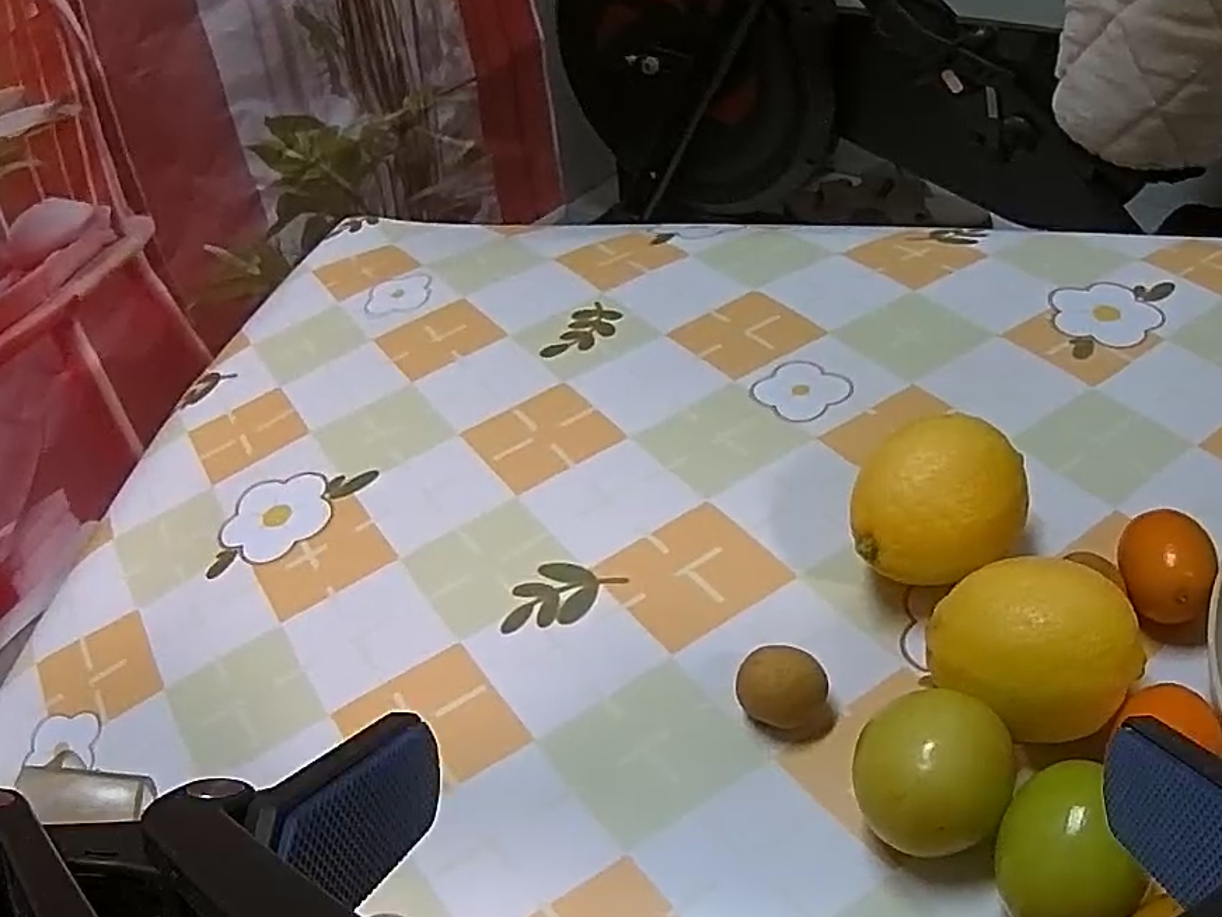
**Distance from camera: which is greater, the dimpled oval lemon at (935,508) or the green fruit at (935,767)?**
The dimpled oval lemon is the farther one.

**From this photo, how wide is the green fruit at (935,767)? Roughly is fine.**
My estimate is 45 millimetres.

